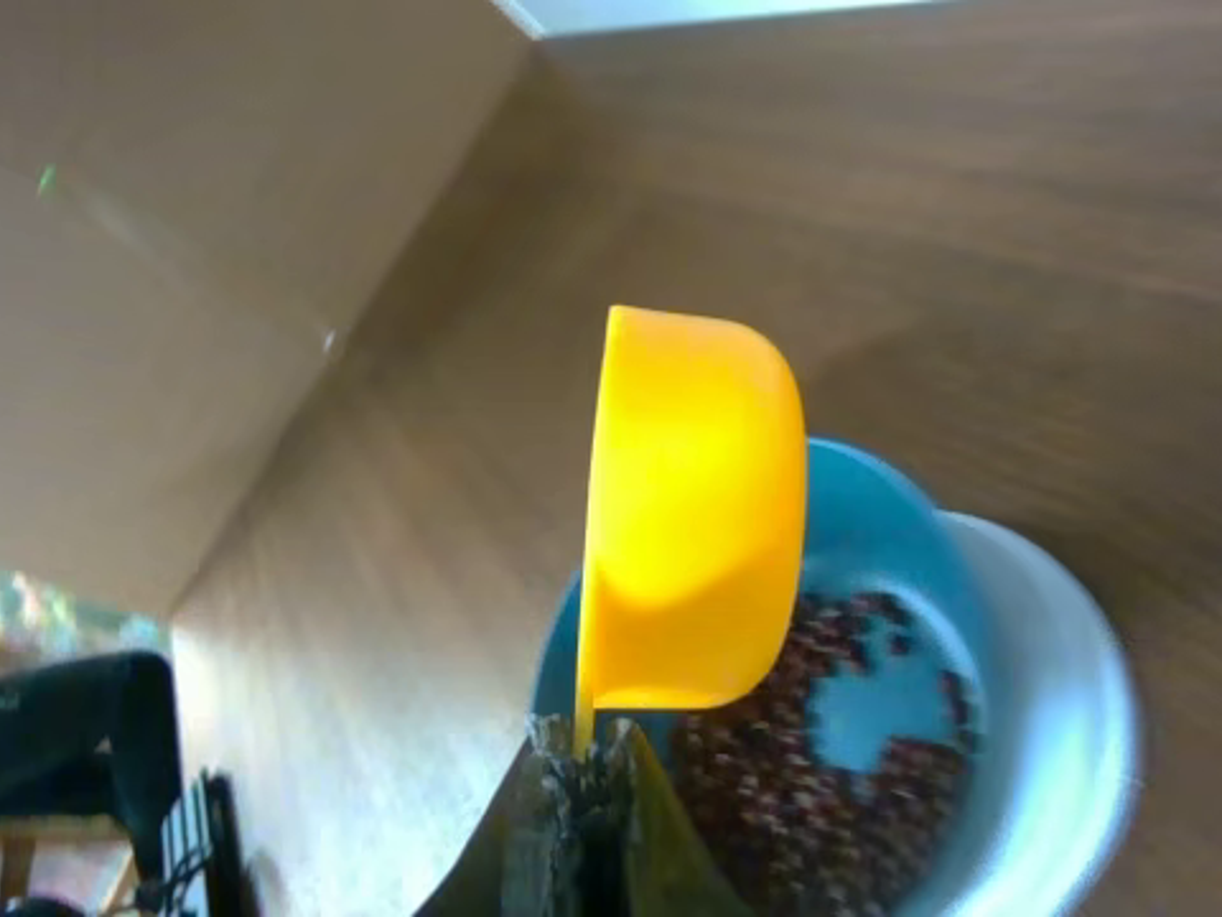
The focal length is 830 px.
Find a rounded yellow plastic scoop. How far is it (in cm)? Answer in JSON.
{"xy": [693, 533], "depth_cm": 10.4}
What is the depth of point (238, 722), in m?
0.714
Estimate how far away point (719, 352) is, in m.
0.116
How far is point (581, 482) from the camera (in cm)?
51.4
